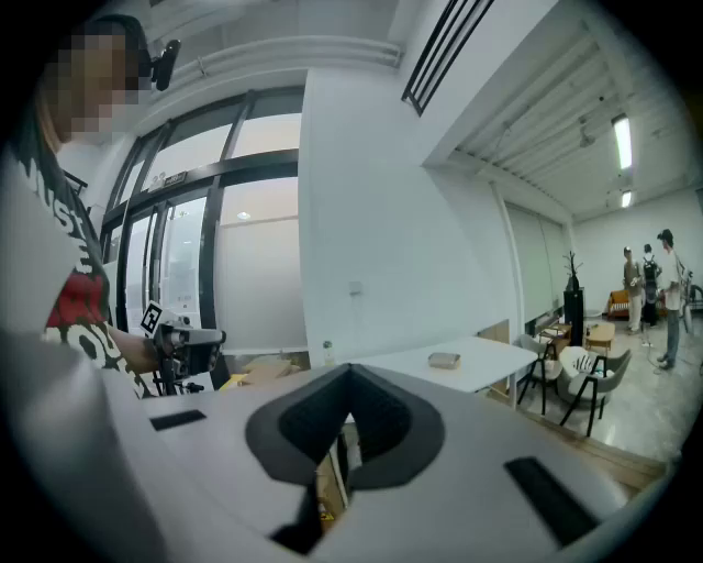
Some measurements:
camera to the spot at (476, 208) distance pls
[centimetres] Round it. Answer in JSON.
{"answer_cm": 150}
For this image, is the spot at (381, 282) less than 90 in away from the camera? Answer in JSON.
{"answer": true}
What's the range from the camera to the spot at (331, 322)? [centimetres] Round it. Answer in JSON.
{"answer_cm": 113}
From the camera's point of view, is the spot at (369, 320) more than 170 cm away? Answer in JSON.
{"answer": false}
